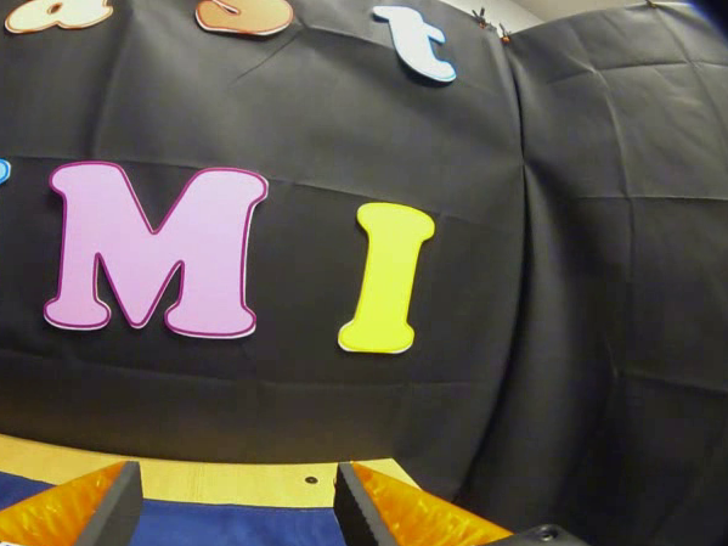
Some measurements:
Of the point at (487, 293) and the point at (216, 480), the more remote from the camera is the point at (487, 293).
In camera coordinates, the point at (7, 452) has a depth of 419 mm.
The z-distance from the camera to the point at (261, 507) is 513 mm.
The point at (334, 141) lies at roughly 632 mm from the camera.
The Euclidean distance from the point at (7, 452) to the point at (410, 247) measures 889 mm.
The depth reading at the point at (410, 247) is 703 mm.
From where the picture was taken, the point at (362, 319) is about 681 mm away.
